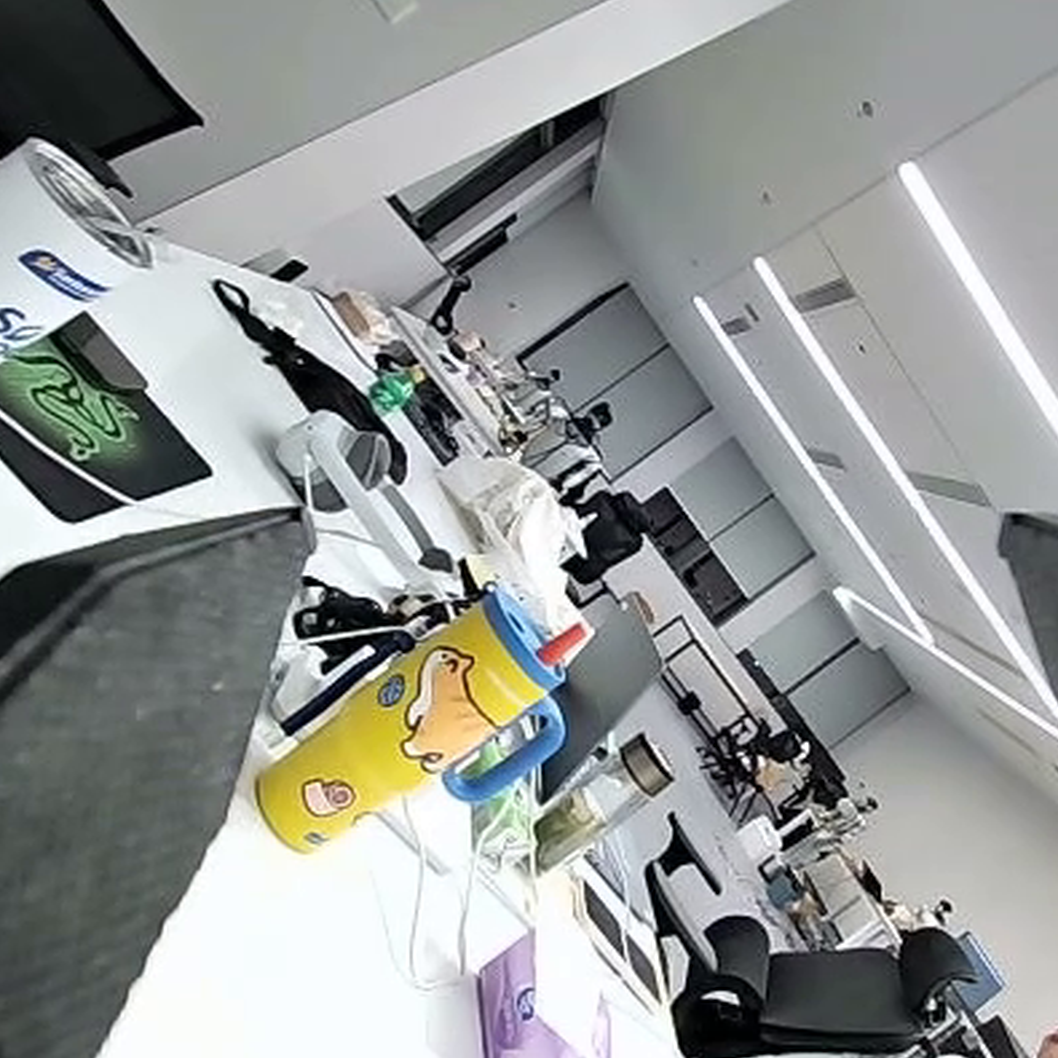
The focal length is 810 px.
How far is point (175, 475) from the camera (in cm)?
75.0
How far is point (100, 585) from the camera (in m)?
0.07
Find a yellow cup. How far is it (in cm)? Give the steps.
Pixel: (405, 727)
Opposite edges: (287, 845), (540, 656)
Apparent size = sqrt((540 - 287)^2 + (845 - 656)^2) = 316 px
True size ≈ 21.0 cm
Distance from the camera = focal length * true size / apparent size = 810 * 21.0 / 316 = 53.8 cm
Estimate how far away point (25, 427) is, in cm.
59.2
